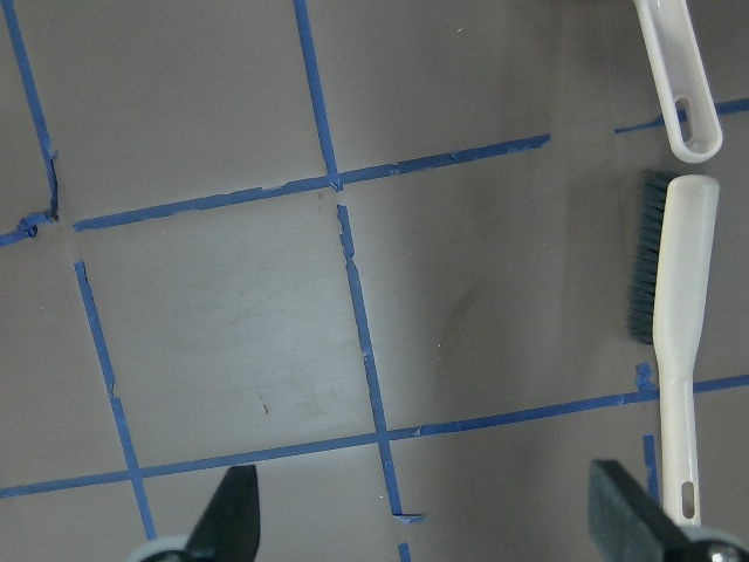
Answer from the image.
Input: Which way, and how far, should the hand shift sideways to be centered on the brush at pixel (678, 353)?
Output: right 22.1 centimeters
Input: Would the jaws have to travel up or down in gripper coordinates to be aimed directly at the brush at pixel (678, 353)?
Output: down
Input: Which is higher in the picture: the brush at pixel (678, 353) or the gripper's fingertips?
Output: the brush at pixel (678, 353)
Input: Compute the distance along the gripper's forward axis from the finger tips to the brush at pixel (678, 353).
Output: 26.5 centimeters
